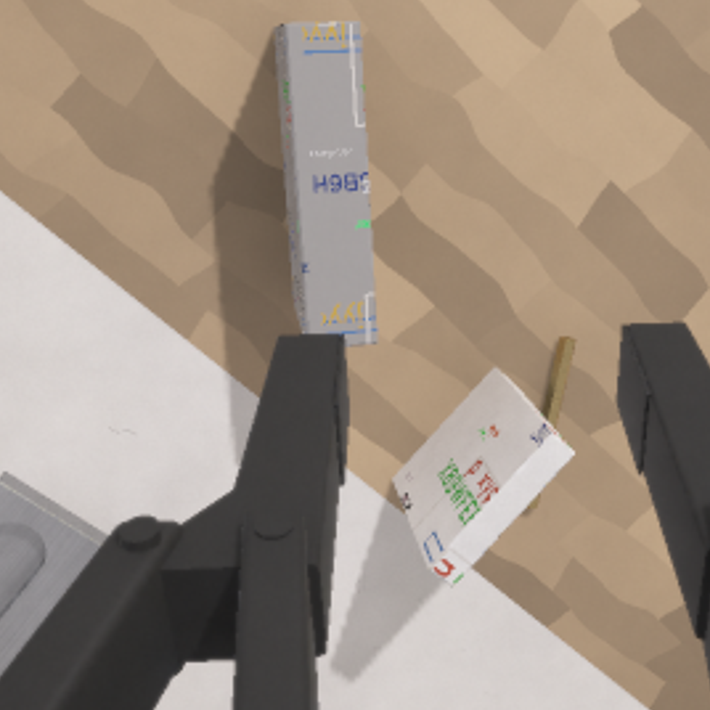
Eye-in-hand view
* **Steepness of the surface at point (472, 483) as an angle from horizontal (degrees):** 90
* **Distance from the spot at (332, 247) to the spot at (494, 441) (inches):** 3.5
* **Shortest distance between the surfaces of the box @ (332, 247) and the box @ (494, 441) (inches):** 2.2
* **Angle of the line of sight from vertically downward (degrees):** 17
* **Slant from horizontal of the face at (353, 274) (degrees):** 0
